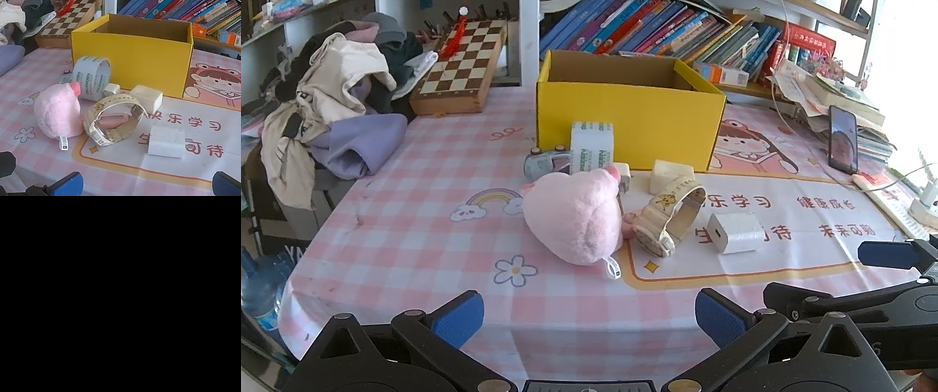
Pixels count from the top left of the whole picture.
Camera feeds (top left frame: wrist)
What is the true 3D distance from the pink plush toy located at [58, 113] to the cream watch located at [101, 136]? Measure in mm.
approx 68 mm
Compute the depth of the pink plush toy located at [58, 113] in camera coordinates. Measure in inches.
10.5 in from the camera.
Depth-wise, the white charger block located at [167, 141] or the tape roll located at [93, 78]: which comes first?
The white charger block is nearer.
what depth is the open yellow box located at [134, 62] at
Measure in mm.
It's 378 mm away.
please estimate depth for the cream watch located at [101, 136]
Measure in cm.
26.7 cm.
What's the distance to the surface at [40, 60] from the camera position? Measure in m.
Its depth is about 0.570 m.
